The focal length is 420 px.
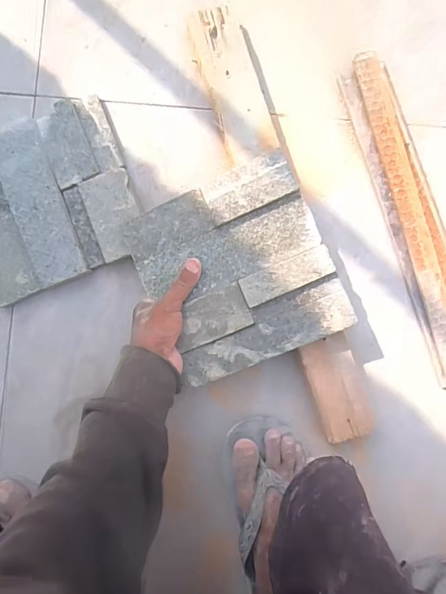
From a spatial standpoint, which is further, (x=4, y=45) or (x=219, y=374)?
(x=4, y=45)

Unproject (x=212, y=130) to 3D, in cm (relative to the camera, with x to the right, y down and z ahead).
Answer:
(-1.3, -20.3, 51.0)

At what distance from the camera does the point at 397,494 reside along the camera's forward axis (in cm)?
48.1

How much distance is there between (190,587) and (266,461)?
16.3 centimetres

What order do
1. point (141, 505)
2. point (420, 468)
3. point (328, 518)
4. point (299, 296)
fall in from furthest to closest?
point (420, 468), point (299, 296), point (141, 505), point (328, 518)

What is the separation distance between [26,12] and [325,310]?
0.516 metres

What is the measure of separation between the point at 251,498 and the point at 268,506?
0.063 ft

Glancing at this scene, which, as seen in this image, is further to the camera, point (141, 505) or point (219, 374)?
point (219, 374)

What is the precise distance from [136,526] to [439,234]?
0.437m

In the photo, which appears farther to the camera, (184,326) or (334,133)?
(334,133)

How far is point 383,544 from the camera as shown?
0.237 metres

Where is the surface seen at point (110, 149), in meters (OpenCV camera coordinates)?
(-0.135, -0.177, 0.501)

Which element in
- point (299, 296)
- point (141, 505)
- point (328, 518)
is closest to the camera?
point (328, 518)

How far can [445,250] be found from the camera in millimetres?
484

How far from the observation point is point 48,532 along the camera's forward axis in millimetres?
299

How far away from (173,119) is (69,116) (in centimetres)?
12.4

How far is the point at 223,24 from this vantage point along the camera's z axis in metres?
0.483

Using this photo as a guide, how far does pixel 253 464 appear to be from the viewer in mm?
452

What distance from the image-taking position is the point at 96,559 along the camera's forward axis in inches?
12.20

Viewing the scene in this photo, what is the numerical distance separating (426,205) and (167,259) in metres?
0.307

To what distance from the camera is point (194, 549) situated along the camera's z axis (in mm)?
477

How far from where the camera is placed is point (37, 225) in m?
0.489

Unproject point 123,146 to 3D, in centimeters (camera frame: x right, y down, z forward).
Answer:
(-12.2, -18.5, 51.2)
